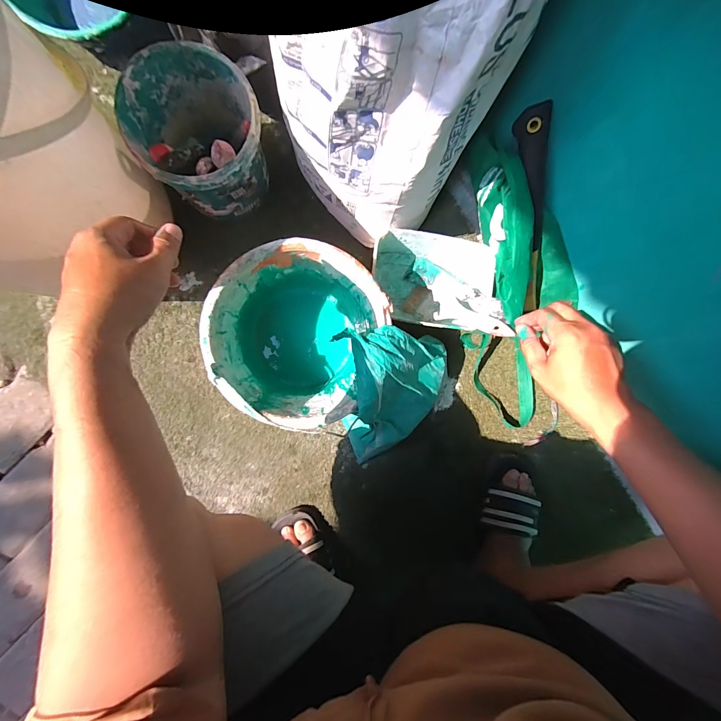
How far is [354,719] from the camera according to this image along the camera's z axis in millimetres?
205

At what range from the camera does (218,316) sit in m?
0.423

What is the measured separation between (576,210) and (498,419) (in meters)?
0.368

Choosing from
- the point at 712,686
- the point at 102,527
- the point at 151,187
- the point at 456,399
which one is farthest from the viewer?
the point at 456,399

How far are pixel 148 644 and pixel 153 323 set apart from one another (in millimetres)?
474

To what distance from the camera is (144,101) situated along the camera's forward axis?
42.9 cm

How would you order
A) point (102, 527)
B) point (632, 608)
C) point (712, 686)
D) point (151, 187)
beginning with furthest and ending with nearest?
point (151, 187)
point (632, 608)
point (712, 686)
point (102, 527)

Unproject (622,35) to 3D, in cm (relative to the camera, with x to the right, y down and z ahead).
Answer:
(26.6, -33.0, 32.9)

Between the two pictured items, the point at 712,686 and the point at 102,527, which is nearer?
the point at 102,527

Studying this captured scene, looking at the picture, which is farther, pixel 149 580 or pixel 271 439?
pixel 271 439

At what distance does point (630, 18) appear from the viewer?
1.048ft

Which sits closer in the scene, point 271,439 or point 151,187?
point 151,187

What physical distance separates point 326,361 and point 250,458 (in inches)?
8.69

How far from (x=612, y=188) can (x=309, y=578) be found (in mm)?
577

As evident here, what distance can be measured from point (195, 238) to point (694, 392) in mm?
839

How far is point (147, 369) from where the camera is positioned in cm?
53.6

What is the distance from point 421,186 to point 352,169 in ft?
0.307

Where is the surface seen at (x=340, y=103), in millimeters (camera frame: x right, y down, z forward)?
(-19, -251, 315)

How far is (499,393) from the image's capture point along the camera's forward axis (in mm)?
626

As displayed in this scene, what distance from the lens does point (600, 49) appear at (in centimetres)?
34.6

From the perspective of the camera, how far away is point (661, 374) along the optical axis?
1.647 ft

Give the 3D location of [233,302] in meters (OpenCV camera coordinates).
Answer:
(-0.175, -0.080, 0.444)

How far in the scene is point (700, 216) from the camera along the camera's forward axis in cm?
37.4
